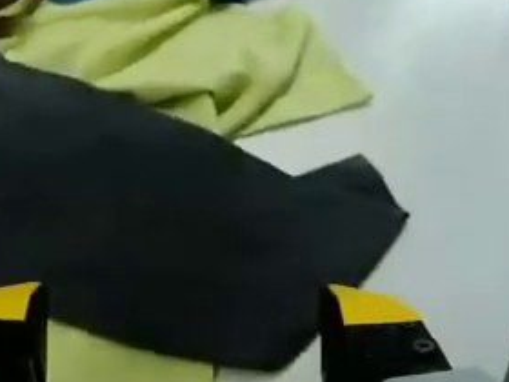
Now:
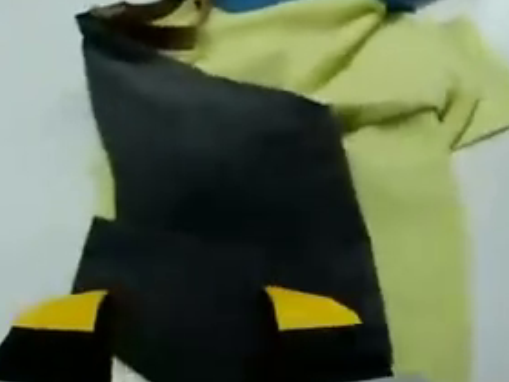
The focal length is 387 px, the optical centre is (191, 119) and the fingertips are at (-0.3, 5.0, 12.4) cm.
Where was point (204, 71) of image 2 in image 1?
[7, 58]
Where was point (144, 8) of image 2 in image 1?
out of view
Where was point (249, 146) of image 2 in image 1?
[18, 127]
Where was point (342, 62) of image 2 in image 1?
[143, 51]
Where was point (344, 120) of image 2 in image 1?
[124, 105]
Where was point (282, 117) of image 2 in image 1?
[59, 101]
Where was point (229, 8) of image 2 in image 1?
out of view
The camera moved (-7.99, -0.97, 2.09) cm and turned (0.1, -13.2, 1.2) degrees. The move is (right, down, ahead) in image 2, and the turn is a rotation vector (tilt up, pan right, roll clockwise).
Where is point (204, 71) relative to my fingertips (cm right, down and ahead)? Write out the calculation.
Same point in image 1: (7, 58)
Lens distortion: too large to triangulate
Depth by eye: about 25.7 cm
Right of the camera = (x - centre x) * depth / focal length = (204 - 191) * 25.7 / 387 = 0.9 cm
Down from the camera = (y - centre y) * depth / focal length = (71 - 119) * 25.7 / 387 = -3.2 cm
Offset = (right, down, depth) - fingertips = (0.9, -3.2, 25.7) - (-0.3, 5.0, 12.4) = (1.2, -8.2, 13.3) cm
Between the fingers? no
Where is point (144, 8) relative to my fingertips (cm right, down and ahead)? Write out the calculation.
Same point in image 1: out of view, so can't triangulate
Depth by eye: about 31.1 cm
Right of the camera: about -3.9 cm
Down from the camera: about -9.3 cm
Offset = (right, down, depth) - fingertips = (-3.9, -9.3, 31.1) - (-0.3, 5.0, 12.4) = (-3.6, -14.3, 18.7) cm
Between the fingers? no
